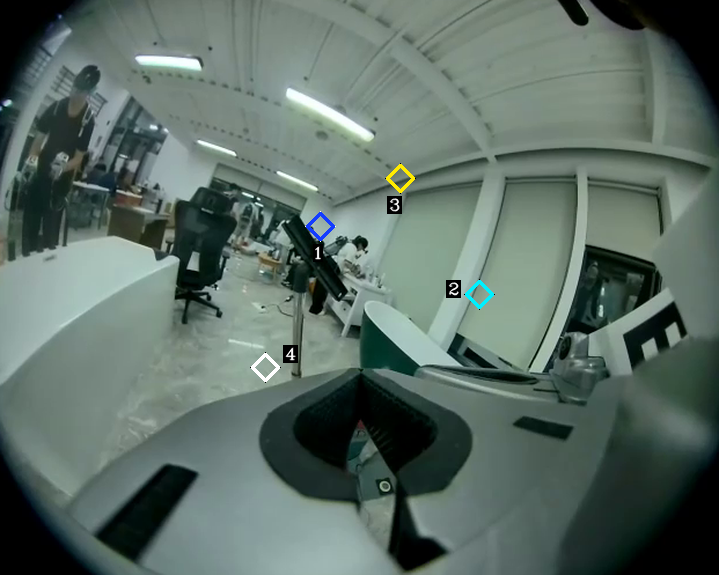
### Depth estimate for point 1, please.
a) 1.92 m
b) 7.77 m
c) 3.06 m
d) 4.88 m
d) 4.88 m

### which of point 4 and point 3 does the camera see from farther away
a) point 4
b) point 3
b) point 3

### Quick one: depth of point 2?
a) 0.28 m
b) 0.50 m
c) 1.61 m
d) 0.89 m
c) 1.61 m

